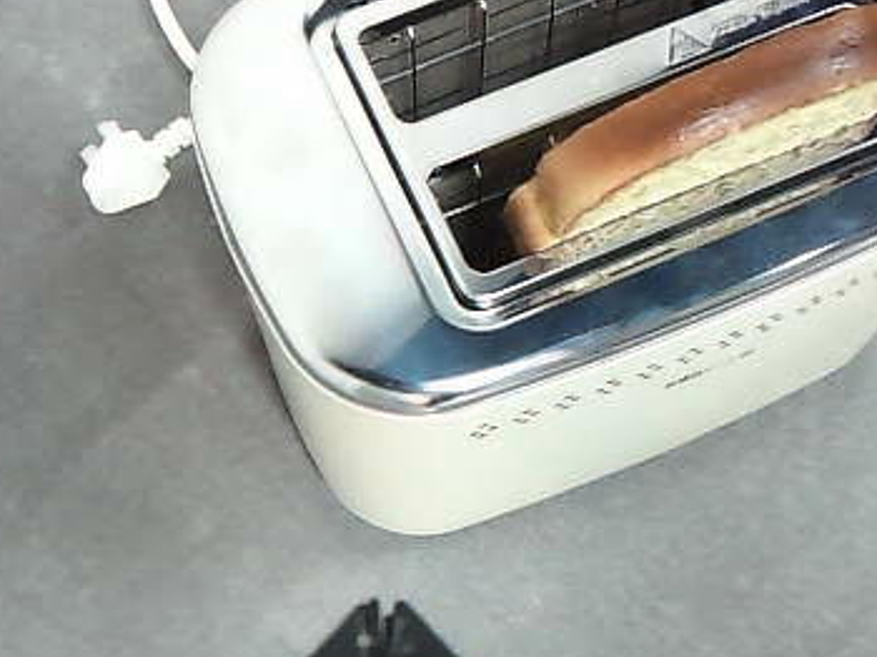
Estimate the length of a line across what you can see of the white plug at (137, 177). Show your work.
Physical span ≈ 3.3 cm
Edges: (136, 130), (138, 203)
Span in pixels = √((138 - 136)² + (203 - 130)²) = 73 px
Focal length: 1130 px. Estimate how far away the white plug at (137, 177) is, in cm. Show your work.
Depth = focal length · physical span / span in pixels = 1130 · 3.3 / 73 = 51.1 cm
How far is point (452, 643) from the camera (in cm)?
46.4
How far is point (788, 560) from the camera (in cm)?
47.0
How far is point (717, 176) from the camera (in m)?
0.305
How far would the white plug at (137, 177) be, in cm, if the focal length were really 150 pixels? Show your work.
Depth = focal length · physical span / span in pixels = 150 · 3.3 / 73 = 6.8 cm
